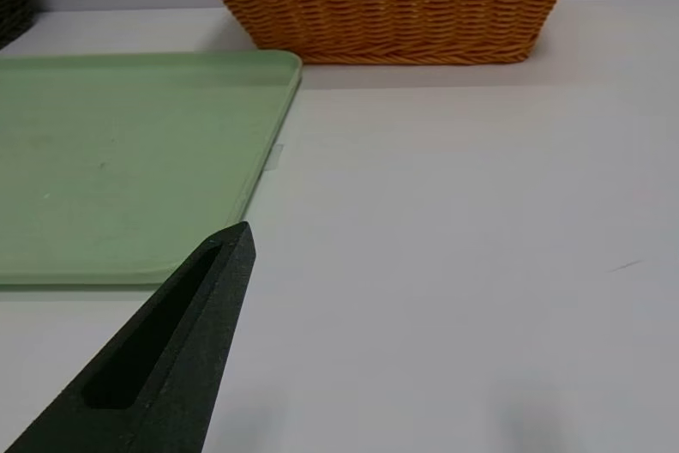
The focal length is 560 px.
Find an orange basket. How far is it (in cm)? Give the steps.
Location: (387, 12)
Edges: (227, 8), (552, 8)
Size in the image = 552 - 227 = 325 px
Real size ~ 24.5 cm
Distance from the camera = focal length * real size / size in the image = 560 * 24.5 / 325 = 42.2 cm
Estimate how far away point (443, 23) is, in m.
0.42
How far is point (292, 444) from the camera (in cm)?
20.6
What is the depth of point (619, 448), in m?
0.20
